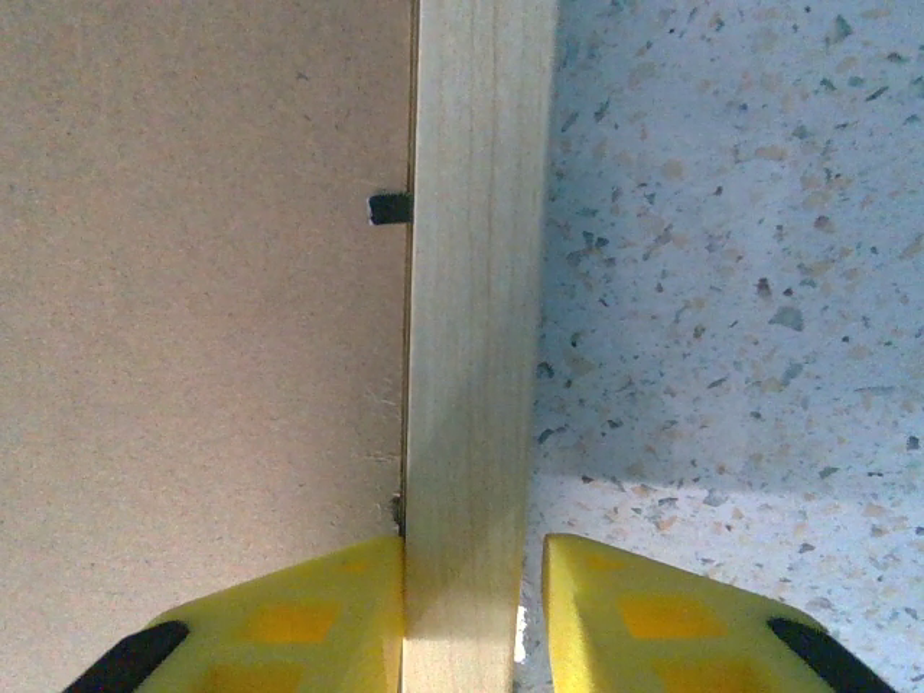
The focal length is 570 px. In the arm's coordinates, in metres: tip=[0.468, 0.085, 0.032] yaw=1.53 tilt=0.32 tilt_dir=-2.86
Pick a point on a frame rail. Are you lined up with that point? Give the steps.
Frame rail: pixel (469, 289)
Going straight down, the gripper lands at: (472, 562)
Error right in the picture ≈ 0.000 m
Error up in the picture ≈ 0.045 m
Picture right, in the arm's axes = (cos(yaw), sin(yaw)) = (cos(1.53), sin(1.53)) = (0.041, 0.999)
Picture up, in the arm's axes = (-sin(yaw), cos(yaw)) = (-0.999, 0.041)
Move = error right * picture right + error up * picture up = 0.000 * (0.041, 0.999) + 0.045 * (-0.999, 0.041) = (-0.045, 0.002) m
Goal = tip + move = (0.468, 0.085) + (-0.045, 0.002) = (0.423, 0.087) m
Length of the move = sqrt((-0.045)^2 + 0.002^2) = 0.045 m
Lined up (within 0.02 m)? 0.045 >= 0.02, so no
